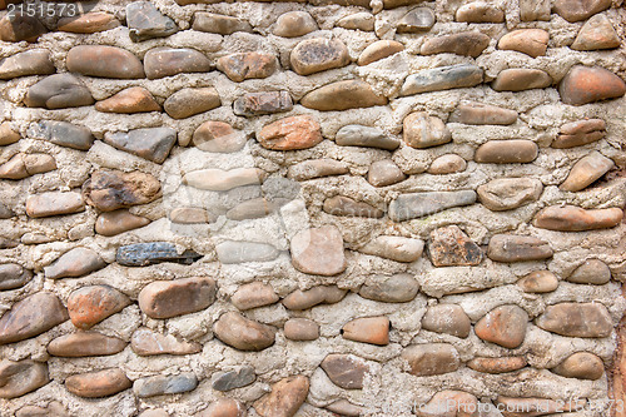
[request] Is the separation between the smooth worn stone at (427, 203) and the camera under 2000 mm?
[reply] yes
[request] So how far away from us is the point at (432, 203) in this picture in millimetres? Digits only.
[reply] 821
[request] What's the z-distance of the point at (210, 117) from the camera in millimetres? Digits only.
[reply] 826
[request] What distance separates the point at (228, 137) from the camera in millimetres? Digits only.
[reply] 826
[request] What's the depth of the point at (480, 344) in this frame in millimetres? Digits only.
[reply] 817
